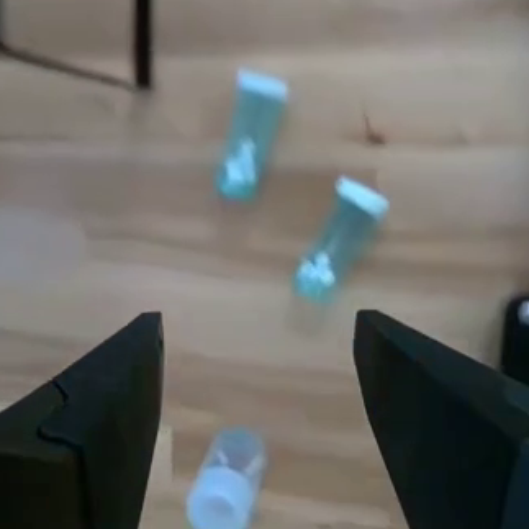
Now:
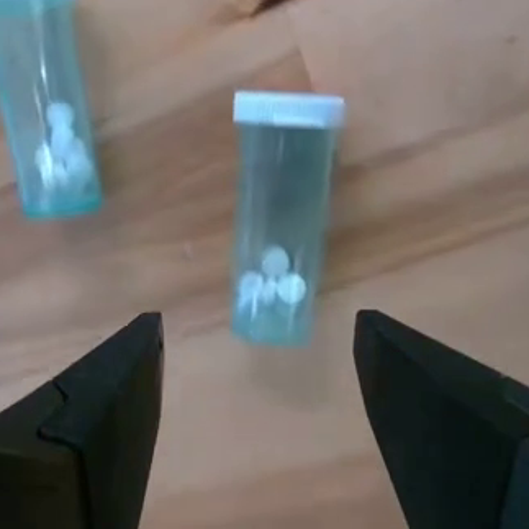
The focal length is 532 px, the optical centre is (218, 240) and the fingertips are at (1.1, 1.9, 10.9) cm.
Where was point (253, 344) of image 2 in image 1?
[294, 296]
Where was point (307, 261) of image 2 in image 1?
[339, 267]
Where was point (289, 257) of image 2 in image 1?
[329, 263]
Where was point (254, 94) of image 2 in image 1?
[350, 181]
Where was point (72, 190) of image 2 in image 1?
[243, 187]
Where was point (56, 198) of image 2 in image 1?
[232, 188]
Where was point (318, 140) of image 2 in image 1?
[371, 217]
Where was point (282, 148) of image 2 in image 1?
[352, 211]
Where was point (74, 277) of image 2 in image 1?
[216, 226]
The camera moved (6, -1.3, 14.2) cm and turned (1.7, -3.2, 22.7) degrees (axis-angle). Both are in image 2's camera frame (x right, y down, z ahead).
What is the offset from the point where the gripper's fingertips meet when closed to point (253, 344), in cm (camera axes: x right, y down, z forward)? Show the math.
Same point in image 1: (294, 296)
Lens distortion: small
With the camera's turn undone = (294, 296) rotated by (-1.7, 3.2, -22.7) degrees = (343, 272)
Parallax in x = 343 − 253 = 90 px
Pixels from centre = 343 − 218 = 125 px
Depth = (focal length × move right − pixels from centre × move ahead) ÷ parallax = (532 × 6 − 125 × 14.2) ÷ 90 = (3192 − 1775) ÷ 90 = 1417 ÷ 90 = 15.7 cm
Right of the camera = (x − centre x) × depth ÷ focal length = (253 − 218) × 15.7 ÷ 532 = 1.0 cm
Down from the camera = (y − centre y) × depth ÷ focal length = (344 − 240) × 15.7 ÷ 532 = 3.1 cm
Offset = (right, down, depth) − fingertips = (1.0, 3.1, 15.7) − (1.1, 1.9, 10.9) = (-0.1, 1.2, 4.8) cm
Would closing now pinch that exact spot? no
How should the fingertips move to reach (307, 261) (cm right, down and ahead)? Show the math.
Same point in image 1: (339, 267)
Lens distortion: small
With the camera's turn undone = (339, 267) rotated by (-1.7, 3.2, -22.7) degrees = (374, 228)
Parallax in x = 374 − 307 = 67 px
Pixels from centre = 374 − 218 = 156 px
Depth = (focal length × move right − pixels from centre × move ahead) ÷ parallax = (532 × 6 − 156 × 14.2) ÷ 67 = (3192 − 2215.2) ÷ 67 = 976.8 ÷ 67 = 14.6 cm
Right of the camera = (x − centre x) × depth ÷ focal length = (307 − 218) × 14.6 ÷ 532 = 2.4 cm
Down from the camera = (y − centre y) × depth ÷ focal length = (261 − 240) × 14.6 ÷ 532 = 0.6 cm
Offset = (right, down, depth) − fingertips = (2.4, 0.6, 14.6) − (1.1, 1.9, 10.9) = (1.3, -1.3, 3.7) cm
Would closing now pinch that exact spot? no
